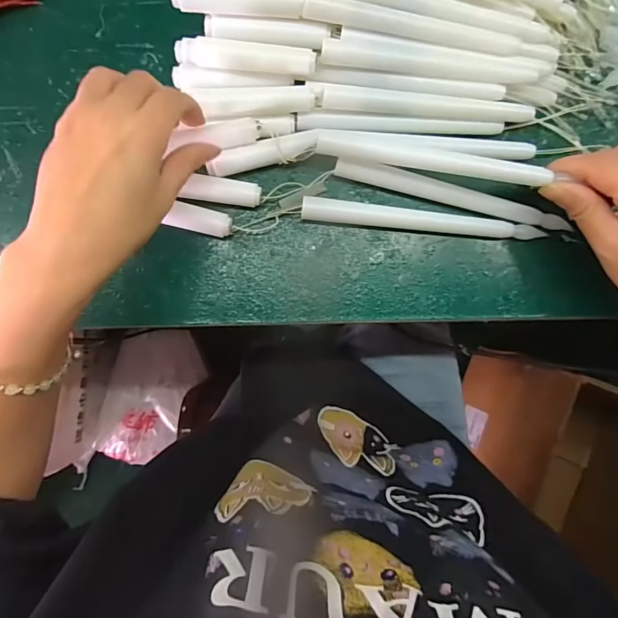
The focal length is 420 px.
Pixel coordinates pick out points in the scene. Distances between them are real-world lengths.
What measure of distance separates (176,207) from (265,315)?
0.333 ft

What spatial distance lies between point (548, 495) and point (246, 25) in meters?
0.969

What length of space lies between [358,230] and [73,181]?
189 millimetres

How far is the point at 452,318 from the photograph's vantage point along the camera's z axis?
0.311m

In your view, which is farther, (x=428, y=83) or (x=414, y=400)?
(x=414, y=400)

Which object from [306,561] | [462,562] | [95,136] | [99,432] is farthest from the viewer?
[99,432]

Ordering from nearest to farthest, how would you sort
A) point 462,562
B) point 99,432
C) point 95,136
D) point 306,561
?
point 95,136 < point 306,561 < point 462,562 < point 99,432

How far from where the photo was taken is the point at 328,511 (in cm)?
31.1

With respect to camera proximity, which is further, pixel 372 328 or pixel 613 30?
pixel 372 328

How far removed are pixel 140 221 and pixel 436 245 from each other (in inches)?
8.06

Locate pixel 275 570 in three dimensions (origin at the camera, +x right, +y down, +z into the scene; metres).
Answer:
(-0.019, 0.133, 0.238)

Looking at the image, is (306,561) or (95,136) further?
(306,561)

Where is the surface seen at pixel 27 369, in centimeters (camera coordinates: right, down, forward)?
(-15.1, 3.0, 22.3)

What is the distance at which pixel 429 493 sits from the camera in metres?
0.401

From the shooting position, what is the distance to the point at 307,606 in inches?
8.91

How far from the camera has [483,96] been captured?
0.291 m

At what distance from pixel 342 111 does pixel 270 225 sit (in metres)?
0.098

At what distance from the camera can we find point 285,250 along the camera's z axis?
0.307 meters

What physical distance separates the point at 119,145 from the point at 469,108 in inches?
9.49

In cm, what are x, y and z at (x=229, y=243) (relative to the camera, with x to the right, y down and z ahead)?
(-5.9, -5.1, 30.5)

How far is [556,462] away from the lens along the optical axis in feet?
2.870

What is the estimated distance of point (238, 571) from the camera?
0.763ft

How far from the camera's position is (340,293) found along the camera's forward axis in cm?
30.7
